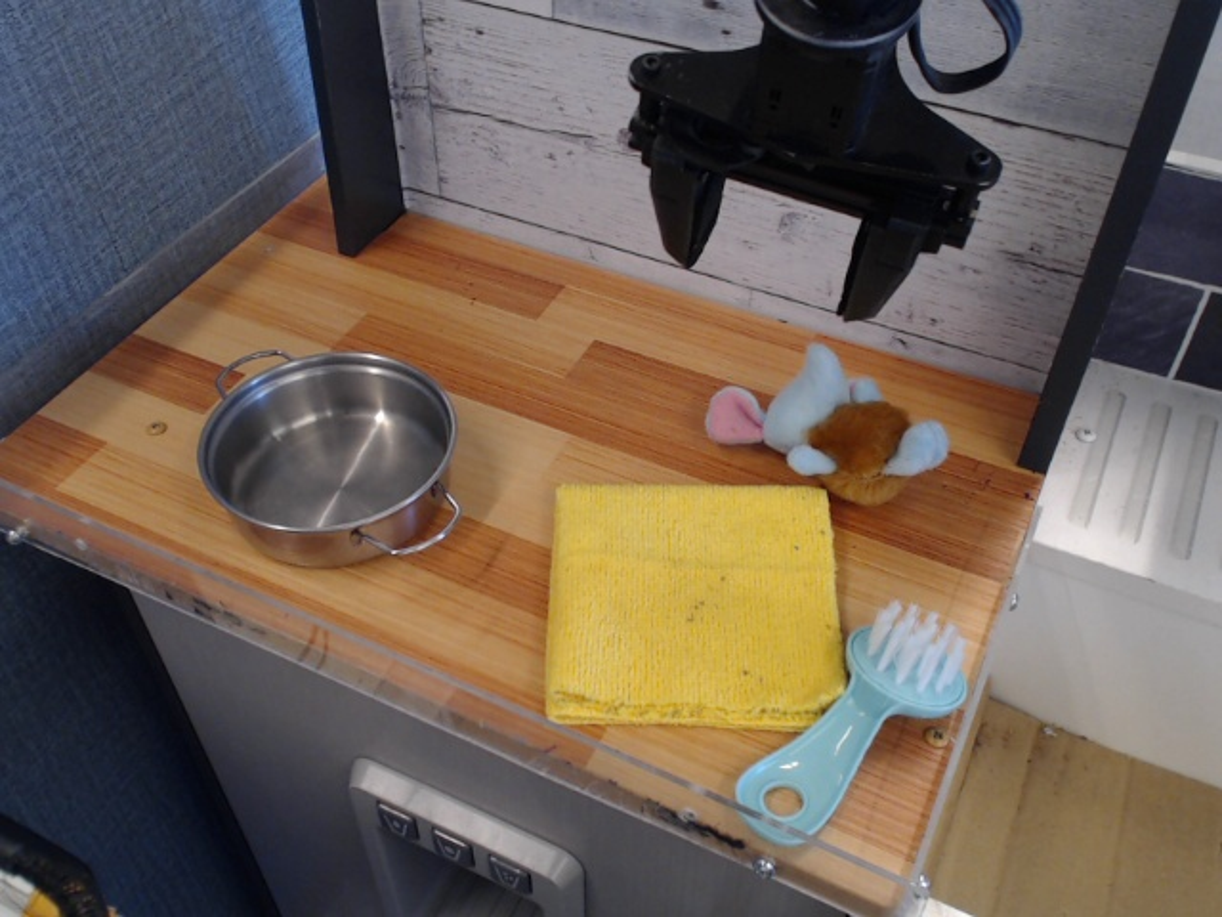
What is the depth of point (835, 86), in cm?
28.5
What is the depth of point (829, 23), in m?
0.265
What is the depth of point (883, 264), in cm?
33.0
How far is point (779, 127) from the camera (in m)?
0.304
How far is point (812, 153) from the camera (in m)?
0.306
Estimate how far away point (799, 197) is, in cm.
33.4
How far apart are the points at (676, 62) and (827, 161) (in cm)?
5.2
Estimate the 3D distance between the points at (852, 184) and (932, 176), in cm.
2.7
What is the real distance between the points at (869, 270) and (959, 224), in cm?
2.8
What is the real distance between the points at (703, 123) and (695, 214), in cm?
2.7
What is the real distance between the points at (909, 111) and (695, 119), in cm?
5.8
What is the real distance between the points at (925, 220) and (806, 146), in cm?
3.9
